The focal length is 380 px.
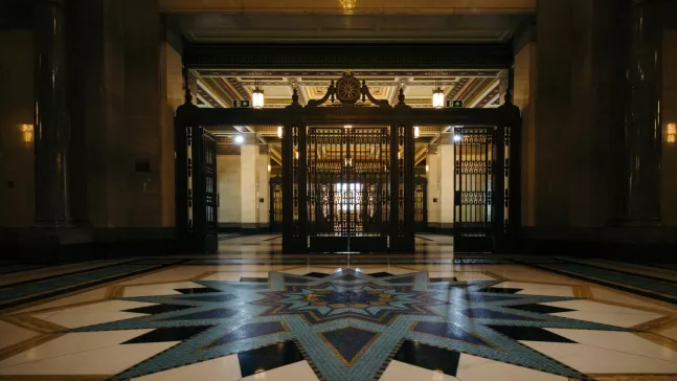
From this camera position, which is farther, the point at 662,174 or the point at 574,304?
the point at 662,174

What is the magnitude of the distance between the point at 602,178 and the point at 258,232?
1251 cm

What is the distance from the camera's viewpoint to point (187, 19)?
697 centimetres

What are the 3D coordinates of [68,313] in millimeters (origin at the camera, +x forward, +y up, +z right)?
(2917, -904, -1971)

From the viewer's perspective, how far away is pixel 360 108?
7.24 metres

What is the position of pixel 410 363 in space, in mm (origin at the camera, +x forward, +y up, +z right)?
(1771, -814, 341)

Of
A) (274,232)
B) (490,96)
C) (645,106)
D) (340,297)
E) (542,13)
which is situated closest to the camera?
(340,297)

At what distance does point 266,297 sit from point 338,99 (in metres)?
4.87

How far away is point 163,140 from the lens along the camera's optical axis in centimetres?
685

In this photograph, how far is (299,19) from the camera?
22.4 feet

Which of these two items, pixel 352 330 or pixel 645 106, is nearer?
pixel 352 330

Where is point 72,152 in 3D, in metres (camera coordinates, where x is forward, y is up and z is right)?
(6.40, 0.61, -4.24)

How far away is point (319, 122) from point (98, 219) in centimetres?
403

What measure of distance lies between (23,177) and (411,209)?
667cm

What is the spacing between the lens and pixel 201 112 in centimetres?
725

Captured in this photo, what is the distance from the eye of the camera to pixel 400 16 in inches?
262

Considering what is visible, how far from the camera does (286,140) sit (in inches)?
290

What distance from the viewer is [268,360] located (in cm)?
186

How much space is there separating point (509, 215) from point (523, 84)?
2.42 m

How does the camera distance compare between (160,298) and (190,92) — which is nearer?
(160,298)

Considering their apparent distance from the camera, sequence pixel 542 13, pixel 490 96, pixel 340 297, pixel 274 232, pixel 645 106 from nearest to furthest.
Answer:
pixel 340 297, pixel 645 106, pixel 542 13, pixel 490 96, pixel 274 232

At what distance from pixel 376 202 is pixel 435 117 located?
2.15 m

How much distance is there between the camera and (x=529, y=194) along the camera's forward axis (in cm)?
655
